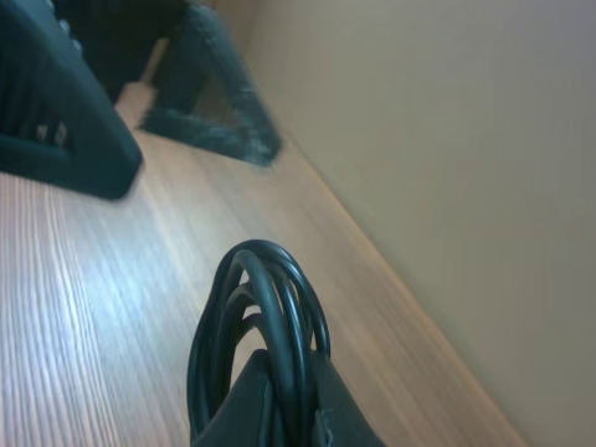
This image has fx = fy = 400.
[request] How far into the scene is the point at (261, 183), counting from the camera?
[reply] about 79.6 cm
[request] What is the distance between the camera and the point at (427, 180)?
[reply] about 68.7 cm
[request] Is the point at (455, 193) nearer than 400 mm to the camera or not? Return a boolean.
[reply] false
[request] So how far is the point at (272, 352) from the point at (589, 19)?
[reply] about 59.6 cm
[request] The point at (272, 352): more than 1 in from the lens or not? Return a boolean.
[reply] true
